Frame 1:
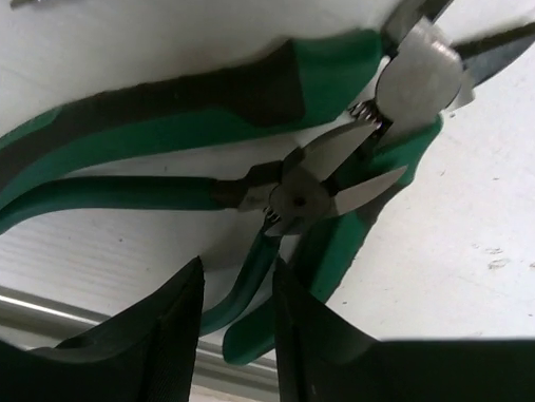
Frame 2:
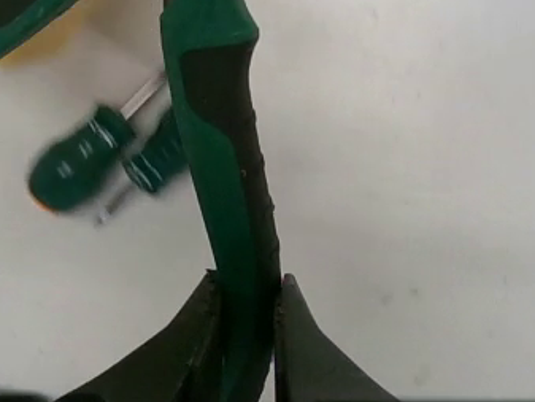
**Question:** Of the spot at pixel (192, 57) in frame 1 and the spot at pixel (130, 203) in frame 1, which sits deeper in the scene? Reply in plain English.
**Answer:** Of the spot at pixel (192, 57) in frame 1 and the spot at pixel (130, 203) in frame 1, the one sitting further away is the spot at pixel (130, 203) in frame 1.

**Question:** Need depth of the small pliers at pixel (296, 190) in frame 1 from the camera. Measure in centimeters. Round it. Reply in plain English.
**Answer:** The estimated depth of the small pliers at pixel (296, 190) in frame 1 from the camera is 10 centimetres.

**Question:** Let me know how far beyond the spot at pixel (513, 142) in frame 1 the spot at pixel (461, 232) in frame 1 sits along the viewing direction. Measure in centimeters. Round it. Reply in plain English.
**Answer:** The front-to-back separation from the spot at pixel (513, 142) in frame 1 back to the spot at pixel (461, 232) in frame 1 is 2 centimetres.

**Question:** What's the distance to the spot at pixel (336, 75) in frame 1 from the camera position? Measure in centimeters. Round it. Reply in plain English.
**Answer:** The z-distance from the camera to the spot at pixel (336, 75) in frame 1 is 9 centimetres.

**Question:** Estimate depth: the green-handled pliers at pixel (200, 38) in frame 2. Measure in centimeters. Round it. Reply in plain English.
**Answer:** In camera coordinates, the green-handled pliers at pixel (200, 38) in frame 2 has a depth of 11 centimetres.

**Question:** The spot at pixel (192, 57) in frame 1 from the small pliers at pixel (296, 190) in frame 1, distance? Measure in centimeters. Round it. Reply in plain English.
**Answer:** The Euclidean distance from the spot at pixel (192, 57) in frame 1 to the small pliers at pixel (296, 190) in frame 1 measures 4 centimetres.

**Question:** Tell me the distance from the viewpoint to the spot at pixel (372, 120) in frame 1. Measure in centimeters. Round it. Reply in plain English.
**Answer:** Looking through the camera, the spot at pixel (372, 120) in frame 1 is about 9 centimetres away.

